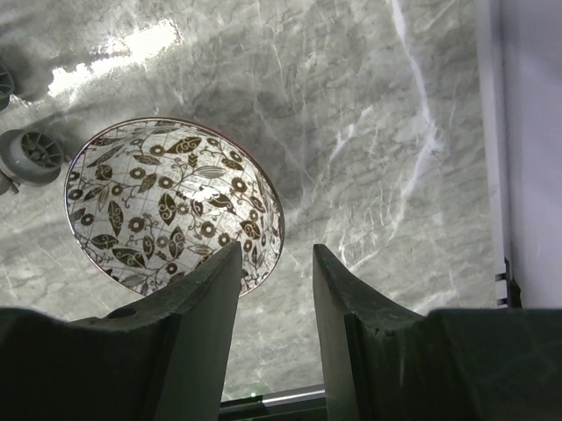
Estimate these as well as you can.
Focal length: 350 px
Judging by depth only, is the black-and-white bowl near (171, 203) nearer to the viewer than point (168, 354)?
no
Let me know the depth of point (276, 115). (in inches) Leave out the unit.
8.3
how far between point (84, 88) and point (449, 90)
(in inches) Leave out the unit.
8.6
For my depth test, please say which of point (47, 297) and point (375, 203) is the farther object.
point (47, 297)
